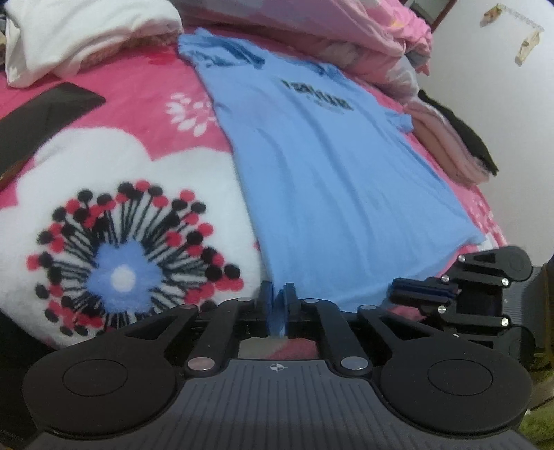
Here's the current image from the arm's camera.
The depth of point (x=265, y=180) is 8.2 inches.
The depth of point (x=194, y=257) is 5.9 inches.
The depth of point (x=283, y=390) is 2.1 inches.
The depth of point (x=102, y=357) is 2.2 inches.
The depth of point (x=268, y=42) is 21.0 inches.
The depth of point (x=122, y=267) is 5.0 inches.
